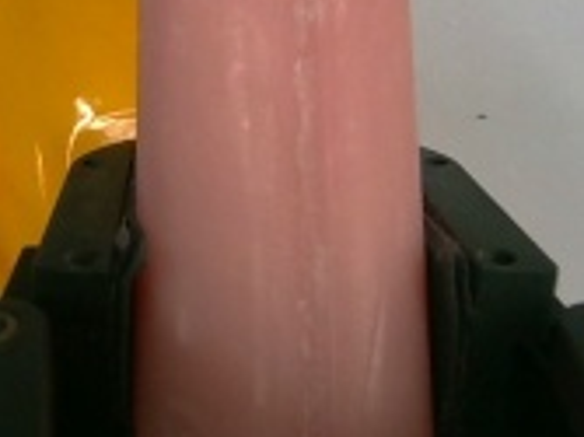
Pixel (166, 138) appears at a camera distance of 3.1 inches.
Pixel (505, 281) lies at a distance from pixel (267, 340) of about 0.9 inches.
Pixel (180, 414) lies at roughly 3.1 inches from the camera.
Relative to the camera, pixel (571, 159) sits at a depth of 7.9 inches.
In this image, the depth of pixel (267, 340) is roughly 3.0 inches.
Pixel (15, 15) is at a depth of 5.3 inches.
